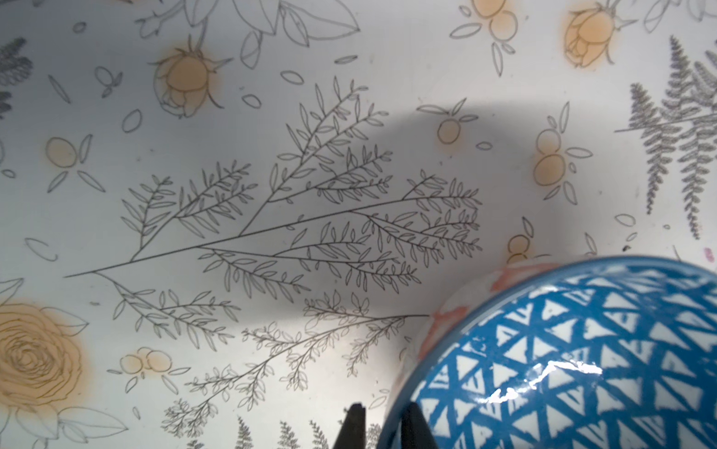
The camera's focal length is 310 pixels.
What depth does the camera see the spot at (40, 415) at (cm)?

About 13.1cm

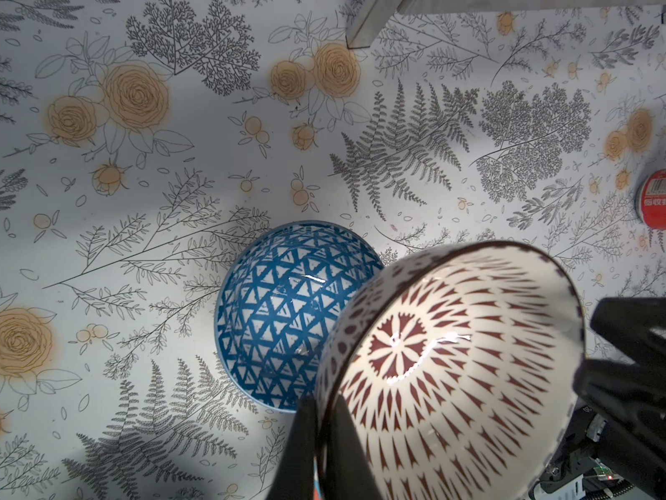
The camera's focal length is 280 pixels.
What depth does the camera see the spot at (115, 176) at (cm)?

About 18.4cm

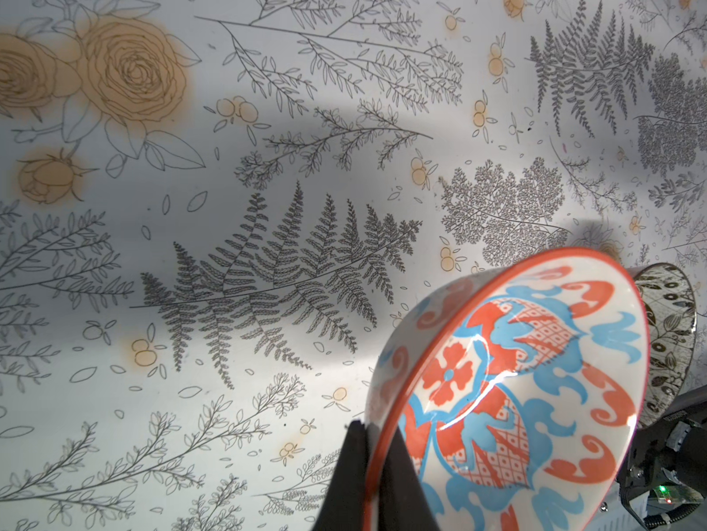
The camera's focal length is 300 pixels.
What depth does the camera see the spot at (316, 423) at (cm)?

About 18.7cm

